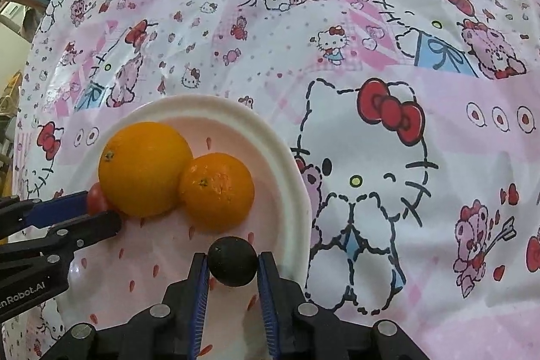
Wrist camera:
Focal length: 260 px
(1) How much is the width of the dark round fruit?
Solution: Roughly 22mm.
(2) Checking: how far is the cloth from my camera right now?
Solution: Roughly 127mm.
